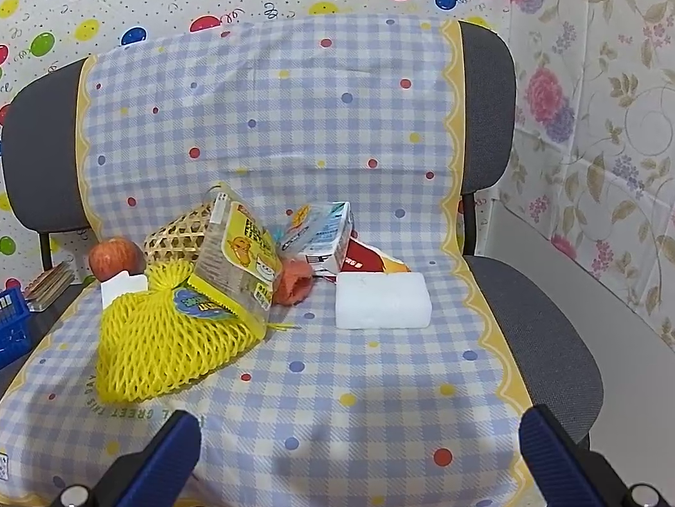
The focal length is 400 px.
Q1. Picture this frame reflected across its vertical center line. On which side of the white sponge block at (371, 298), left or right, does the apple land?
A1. Right.

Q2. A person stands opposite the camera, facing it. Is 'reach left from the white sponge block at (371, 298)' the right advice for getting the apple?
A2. No.

